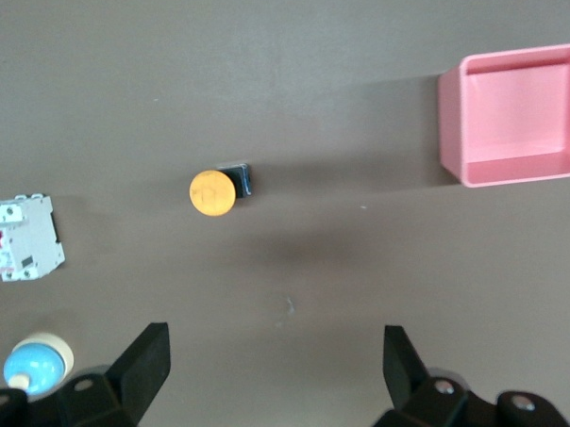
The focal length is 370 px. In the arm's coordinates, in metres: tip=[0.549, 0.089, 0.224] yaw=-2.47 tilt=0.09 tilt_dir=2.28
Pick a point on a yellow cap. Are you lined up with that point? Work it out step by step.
Yellow cap: at (212, 188)
Where the gripper would land: (291, 213)
Gap right in the picture ≈ -0.062 m
Gap up in the picture ≈ 0.042 m
Picture right, in the arm's axes = (cos(yaw), sin(yaw)) = (cos(-2.47), sin(-2.47)) = (-0.783, -0.622)
Picture up, in the arm's axes = (-sin(yaw), cos(yaw)) = (0.622, -0.783)
Move = gap right * picture right + gap up * picture up = -0.062 * (-0.783, -0.622) + 0.042 * (0.622, -0.783) = (0.075, 0.006) m
Goal = tip + move = (0.549, 0.089) + (0.075, 0.006) = (0.624, 0.095) m
Length of the move = sqrt(0.075^2 + 0.006^2) = 0.075 m
Lined up (within 0.02 m)? 0.075 >= 0.02, so no
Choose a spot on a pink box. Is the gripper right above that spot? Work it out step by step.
Pink box: at (521, 111)
Where the gripper would land: (291, 213)
Gap right in the picture ≈ 0.236 m
Gap up in the picture ≈ 0.105 m
Picture right, in the arm's axes = (cos(yaw), sin(yaw)) = (cos(-2.47), sin(-2.47)) = (-0.783, -0.622)
Picture up, in the arm's axes = (-sin(yaw), cos(yaw)) = (0.622, -0.783)
Move = gap right * picture right + gap up * picture up = 0.236 * (-0.783, -0.622) + 0.105 * (0.622, -0.783) = (-0.119, -0.229) m
Goal = tip + move = (0.549, 0.089) + (-0.119, -0.229) = (0.430, -0.140) m
Length of the move = sqrt((-0.119)^2 + (-0.229)^2) = 0.258 m
Lined up (within 0.02 m)? 0.258 >= 0.02, so no
